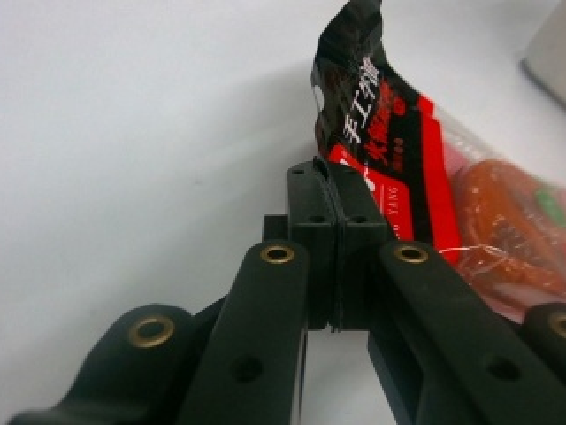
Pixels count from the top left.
Input: Estimate depth: the packet near (494,220). I need it in millimetres.
Output: I'd say 125 mm.
Input: Which is farther from the spot the photo was taken from, the point at (259,202) or the point at (361,232)?
Output: The point at (259,202) lies farther out.
Input: i need the depth for the point at (36,179)
I need it in millimetres.
Output: About 122 mm.
Input: Depth of the point at (559,291) from the viewer? I need it in millimetres.
Output: About 107 mm from the camera.
Input: Not the pixel distance, the real one: how far is the point at (145,247) from the point at (301,169)? I need it in millimetres.
Output: Around 54 mm.
Input: Give me the range from the camera to the point at (145,247). I need it in millimetres.
Output: It's about 120 mm away.
Input: Depth of the point at (301,169) from the viewer? I need it in millimetres.
Output: It's about 121 mm away.
Input: Depth of the point at (168,227) from the viewer? I need it in millimetres.
Output: 125 mm, roughly.
